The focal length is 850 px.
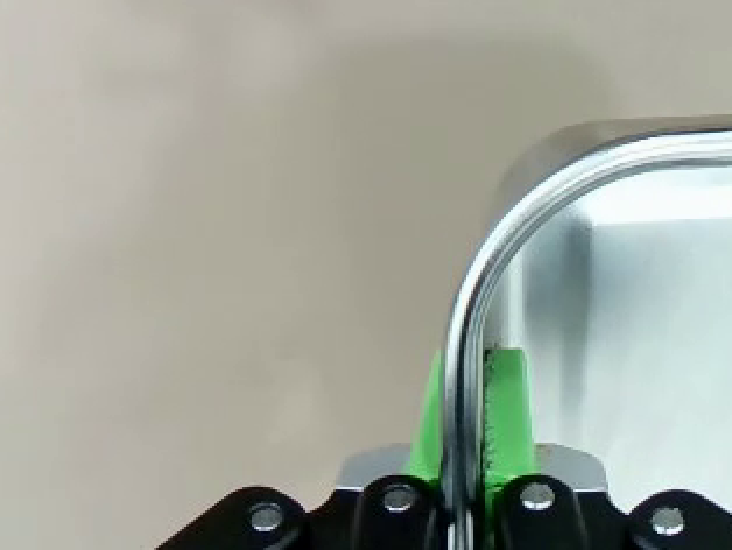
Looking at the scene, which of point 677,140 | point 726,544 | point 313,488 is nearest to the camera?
point 726,544

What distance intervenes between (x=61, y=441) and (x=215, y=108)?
18.4 centimetres

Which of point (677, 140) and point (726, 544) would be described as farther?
point (677, 140)

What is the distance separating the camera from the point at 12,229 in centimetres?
37.0

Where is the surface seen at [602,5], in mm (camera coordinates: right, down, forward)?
(100, -113, 335)

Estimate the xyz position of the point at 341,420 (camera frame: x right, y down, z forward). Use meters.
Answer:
(-0.012, 0.068, 0.392)

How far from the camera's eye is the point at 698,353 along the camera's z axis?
0.630 ft

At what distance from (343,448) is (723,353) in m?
0.23

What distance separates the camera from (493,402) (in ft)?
0.43

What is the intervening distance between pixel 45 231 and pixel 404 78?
17.7 cm

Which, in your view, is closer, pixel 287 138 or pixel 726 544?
pixel 726 544

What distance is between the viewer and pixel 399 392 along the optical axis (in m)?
0.39

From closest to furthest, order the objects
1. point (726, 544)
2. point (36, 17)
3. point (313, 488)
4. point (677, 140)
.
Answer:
point (726, 544)
point (677, 140)
point (36, 17)
point (313, 488)

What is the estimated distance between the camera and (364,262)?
14.56 inches

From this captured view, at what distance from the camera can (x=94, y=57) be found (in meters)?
0.35

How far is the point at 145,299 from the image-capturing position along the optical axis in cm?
37.8

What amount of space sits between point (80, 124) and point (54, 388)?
0.13 m

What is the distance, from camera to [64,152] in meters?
0.36

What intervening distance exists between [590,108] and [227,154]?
0.16 m

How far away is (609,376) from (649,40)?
20.0 centimetres

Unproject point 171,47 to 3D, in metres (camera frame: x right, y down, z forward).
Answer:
(-0.084, -0.095, 0.345)

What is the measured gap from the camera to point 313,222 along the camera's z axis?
0.36 m

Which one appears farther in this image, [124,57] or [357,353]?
[357,353]
